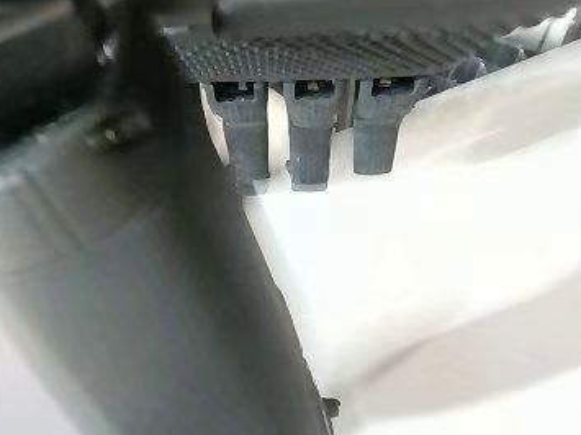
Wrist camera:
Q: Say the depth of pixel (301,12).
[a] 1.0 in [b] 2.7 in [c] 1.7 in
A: b
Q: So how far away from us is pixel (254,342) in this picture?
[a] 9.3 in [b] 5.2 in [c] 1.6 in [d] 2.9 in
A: d
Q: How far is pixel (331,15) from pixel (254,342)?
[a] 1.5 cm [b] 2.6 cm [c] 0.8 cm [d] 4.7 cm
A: d
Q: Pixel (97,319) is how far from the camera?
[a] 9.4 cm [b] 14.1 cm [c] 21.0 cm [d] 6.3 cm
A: d
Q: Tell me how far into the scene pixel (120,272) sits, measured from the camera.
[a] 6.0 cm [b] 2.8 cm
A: a
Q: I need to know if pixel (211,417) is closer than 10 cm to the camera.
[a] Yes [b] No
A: a
